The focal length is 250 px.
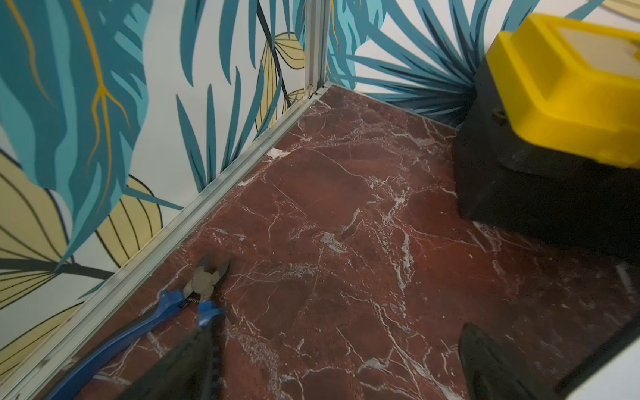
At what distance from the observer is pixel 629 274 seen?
0.927ft

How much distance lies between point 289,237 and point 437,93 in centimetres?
36.3

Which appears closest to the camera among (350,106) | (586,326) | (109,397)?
(109,397)

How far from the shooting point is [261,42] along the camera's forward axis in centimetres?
36.4

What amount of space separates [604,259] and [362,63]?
1.476 ft

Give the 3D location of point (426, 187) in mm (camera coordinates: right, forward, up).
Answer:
(151, 344, 17)

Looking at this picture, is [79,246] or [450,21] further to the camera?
[450,21]

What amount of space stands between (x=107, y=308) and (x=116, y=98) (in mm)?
196

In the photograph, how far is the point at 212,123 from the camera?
0.345 m

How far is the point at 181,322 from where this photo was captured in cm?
23.2

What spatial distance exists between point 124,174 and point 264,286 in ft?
0.580

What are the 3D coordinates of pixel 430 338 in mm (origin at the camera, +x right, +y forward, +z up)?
(104, 234, -122)

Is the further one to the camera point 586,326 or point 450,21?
point 450,21

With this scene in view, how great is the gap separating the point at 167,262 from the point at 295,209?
0.141m

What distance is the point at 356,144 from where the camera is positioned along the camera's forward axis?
0.386 meters

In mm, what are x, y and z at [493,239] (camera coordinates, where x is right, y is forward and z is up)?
(215, 300, -45)

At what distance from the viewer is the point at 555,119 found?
0.181 meters

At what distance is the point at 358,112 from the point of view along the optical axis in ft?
1.426

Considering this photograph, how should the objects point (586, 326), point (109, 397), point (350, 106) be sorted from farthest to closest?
point (350, 106) > point (586, 326) > point (109, 397)

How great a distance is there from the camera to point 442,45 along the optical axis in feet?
1.274

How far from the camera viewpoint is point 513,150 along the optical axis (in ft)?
0.697

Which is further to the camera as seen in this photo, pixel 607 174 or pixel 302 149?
pixel 302 149

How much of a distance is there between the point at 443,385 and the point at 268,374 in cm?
15.0
